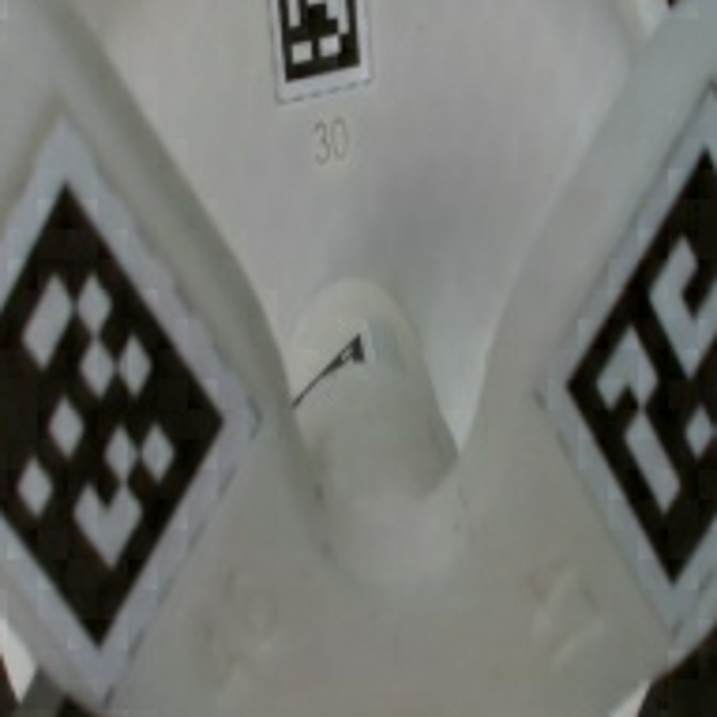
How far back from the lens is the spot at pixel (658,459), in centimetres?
Its depth is about 6.2 centimetres.

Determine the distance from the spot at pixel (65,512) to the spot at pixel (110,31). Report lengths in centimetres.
About 10.8 centimetres.

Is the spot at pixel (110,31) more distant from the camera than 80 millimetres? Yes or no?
yes

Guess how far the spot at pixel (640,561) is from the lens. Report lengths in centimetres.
6.4 centimetres or so.

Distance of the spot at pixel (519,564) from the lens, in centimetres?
Looks like 6.3 centimetres.

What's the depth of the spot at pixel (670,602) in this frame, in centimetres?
I'd say 6.5 centimetres.

